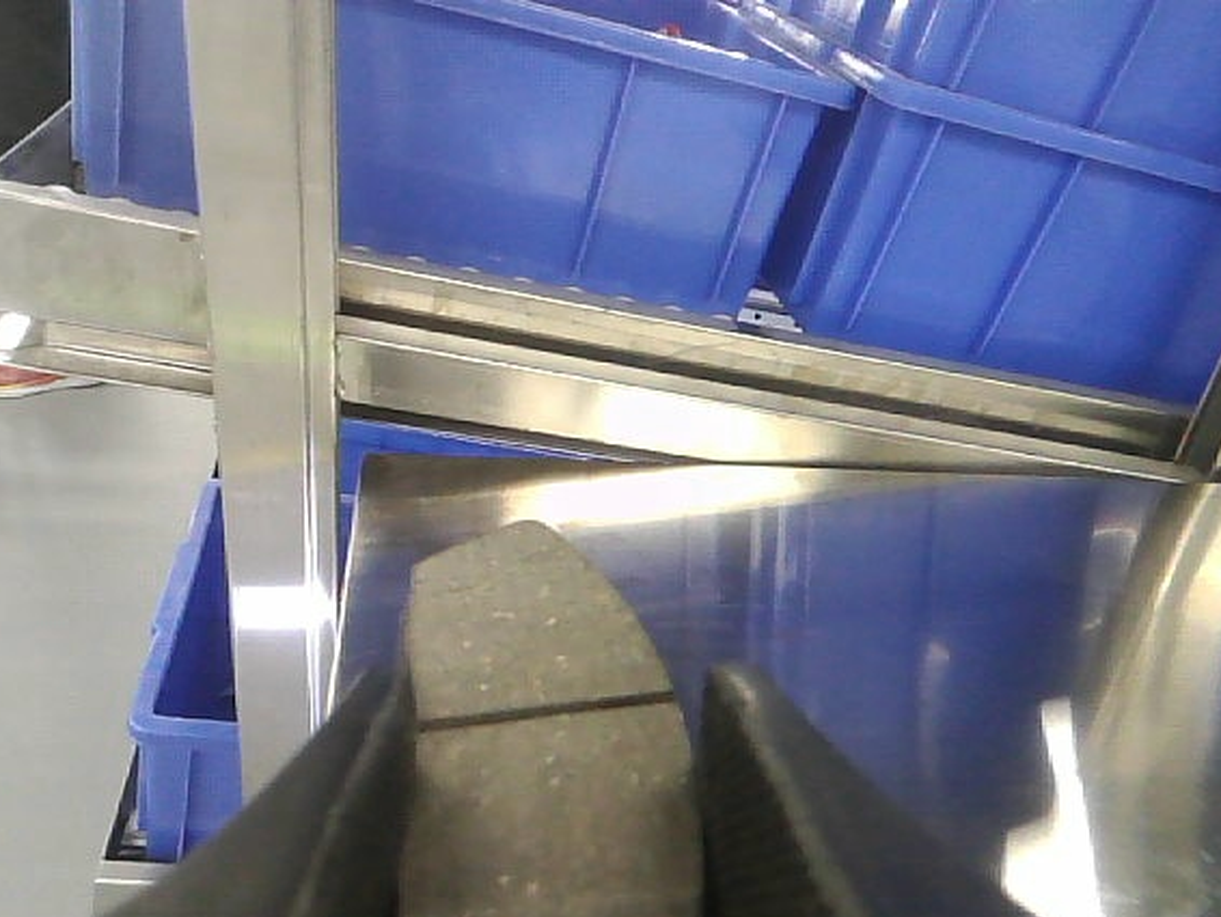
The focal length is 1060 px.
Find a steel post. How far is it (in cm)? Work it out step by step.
Location: (264, 324)
Edges: (214, 401), (337, 398)
Size in the image = √((337 − 214)² + (401 − 398)²) = 123 px
True size ≈ 6.4 cm
Depth = focal length × true size / size in the image = 1060 × 6.4 / 123 = 55.2 cm
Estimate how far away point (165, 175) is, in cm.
64.1
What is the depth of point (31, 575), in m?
1.752
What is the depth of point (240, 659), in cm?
66.7
